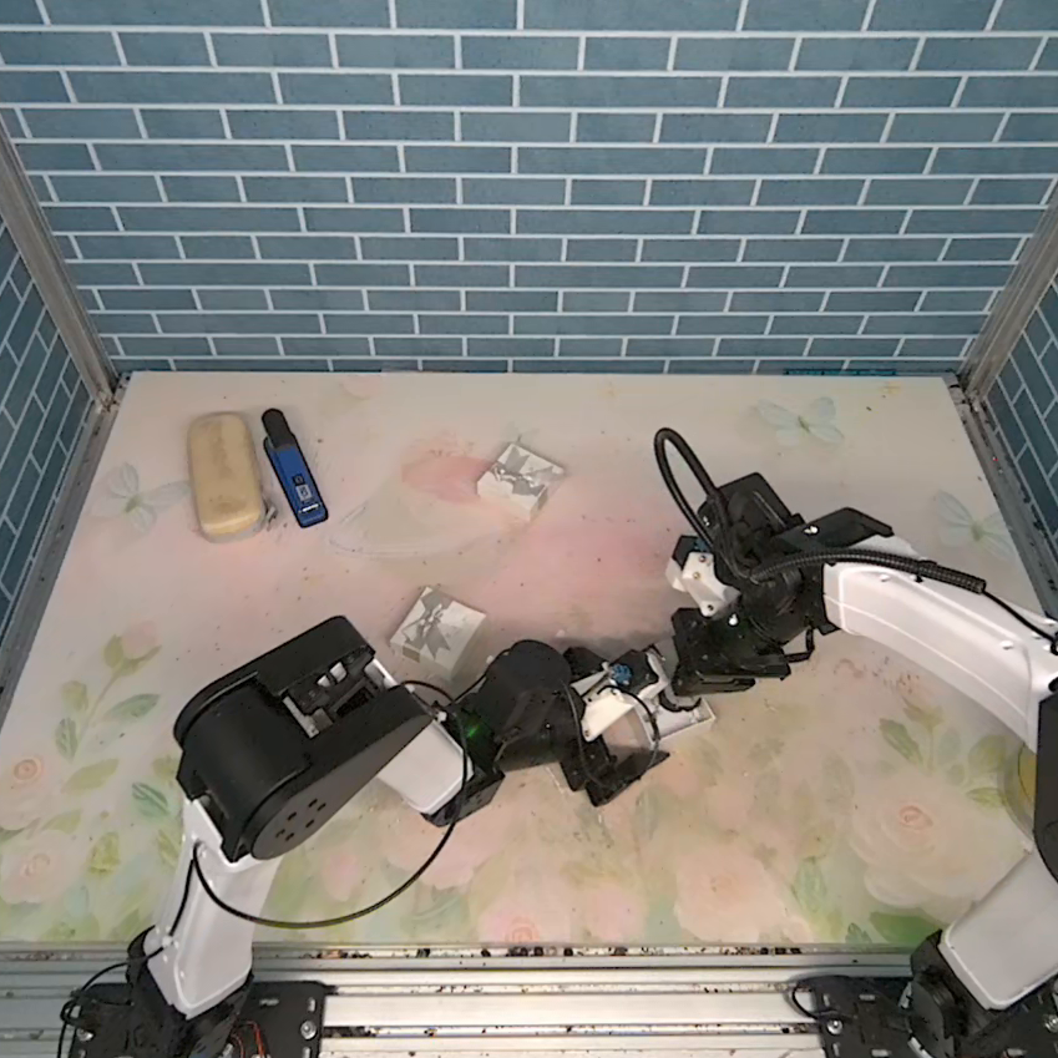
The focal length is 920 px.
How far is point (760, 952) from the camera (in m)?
0.823
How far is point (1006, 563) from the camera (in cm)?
107.0
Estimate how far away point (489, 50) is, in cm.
92.4
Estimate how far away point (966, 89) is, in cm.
96.2
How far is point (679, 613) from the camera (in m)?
0.803
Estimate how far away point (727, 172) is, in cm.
103.0
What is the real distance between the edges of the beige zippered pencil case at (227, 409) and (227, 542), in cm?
17.9
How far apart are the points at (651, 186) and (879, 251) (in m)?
0.301
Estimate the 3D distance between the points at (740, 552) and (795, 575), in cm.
6.1
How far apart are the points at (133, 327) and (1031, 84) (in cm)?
109.4
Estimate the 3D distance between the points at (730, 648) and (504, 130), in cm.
59.1
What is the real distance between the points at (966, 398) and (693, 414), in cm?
39.0
